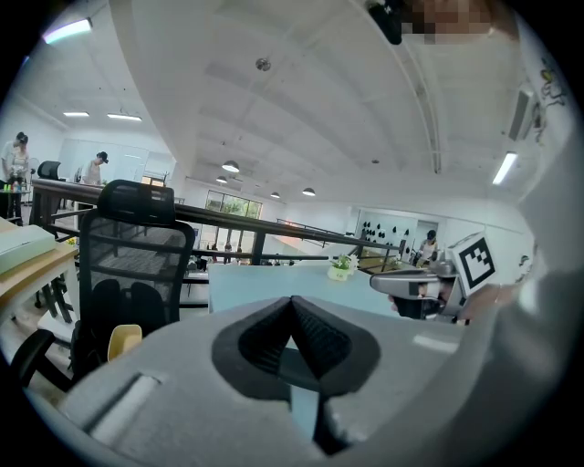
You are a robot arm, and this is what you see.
Input: Camera-to-point (320, 141) range? Roughly is fine.
Output: 371 centimeters.
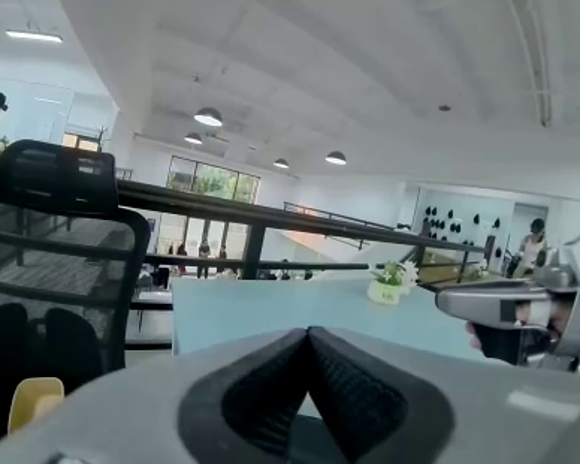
Input: Camera-to-point (181, 87) range? Roughly is fine.
Output: 449 centimeters.
